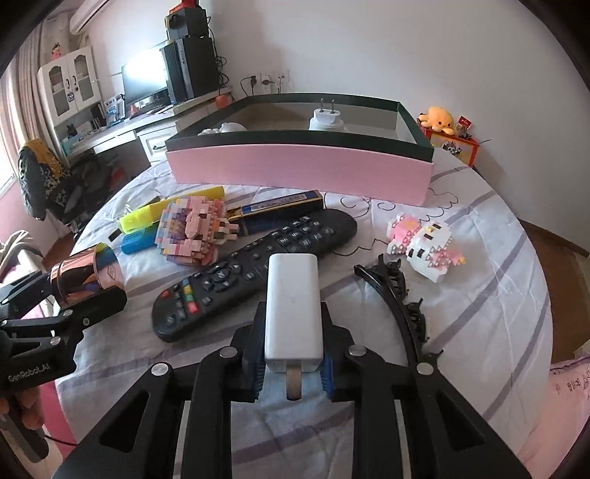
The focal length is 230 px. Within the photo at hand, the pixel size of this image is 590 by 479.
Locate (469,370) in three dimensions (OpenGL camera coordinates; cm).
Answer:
(9.8, -6.5, -8.3)

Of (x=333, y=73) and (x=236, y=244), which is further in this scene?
(x=333, y=73)

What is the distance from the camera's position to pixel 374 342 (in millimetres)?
107

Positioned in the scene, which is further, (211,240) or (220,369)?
(211,240)

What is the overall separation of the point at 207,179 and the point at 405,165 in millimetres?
199

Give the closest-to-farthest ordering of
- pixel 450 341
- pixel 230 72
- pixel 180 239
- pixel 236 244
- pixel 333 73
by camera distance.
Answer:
pixel 450 341 < pixel 180 239 < pixel 236 244 < pixel 333 73 < pixel 230 72

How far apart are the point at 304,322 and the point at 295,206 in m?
0.105

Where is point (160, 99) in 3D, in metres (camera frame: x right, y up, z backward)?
(-0.884, 1.045, -1.096)

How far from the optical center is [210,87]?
94.6 centimetres

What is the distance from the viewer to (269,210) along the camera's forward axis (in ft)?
0.544

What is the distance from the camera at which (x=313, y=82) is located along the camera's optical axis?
3.188ft

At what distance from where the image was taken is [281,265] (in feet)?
0.336

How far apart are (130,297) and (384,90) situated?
1.316m

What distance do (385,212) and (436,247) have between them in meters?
0.069

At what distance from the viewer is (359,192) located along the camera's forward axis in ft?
0.634

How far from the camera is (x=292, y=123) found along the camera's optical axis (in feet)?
1.140

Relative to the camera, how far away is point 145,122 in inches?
31.45

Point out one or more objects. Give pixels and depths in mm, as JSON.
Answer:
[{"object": "black remote", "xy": [254, 269], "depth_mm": 134}, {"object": "white charger", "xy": [292, 310], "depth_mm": 88}, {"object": "pink box", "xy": [299, 170], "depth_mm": 195}]
